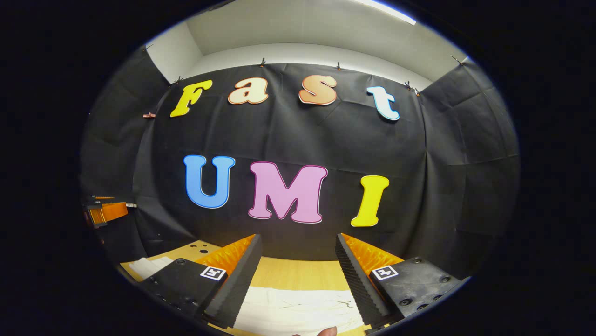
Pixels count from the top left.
Question: From the camera, how far is point (385,159) (cm)? Roughly is fine. Digits only.
Answer: 73

Question: What is the depth value of point (323,157) (cm)? Roughly is fine. Digits only.
Answer: 72

Question: Distance of point (289,205) from the lens (cm)? Roughly is fine. Digits only.
Answer: 72

Question: How far away from the viewer does point (303,222) sit (cm)? Roughly is fine. Digits only.
Answer: 73

Question: distance camera point (234,98)
(Unit: cm) Roughly is fine. Digits only.
Answer: 70

Question: Guess how far point (336,158) is from the lens. (Unit: cm) Roughly is fine. Digits only.
Answer: 72

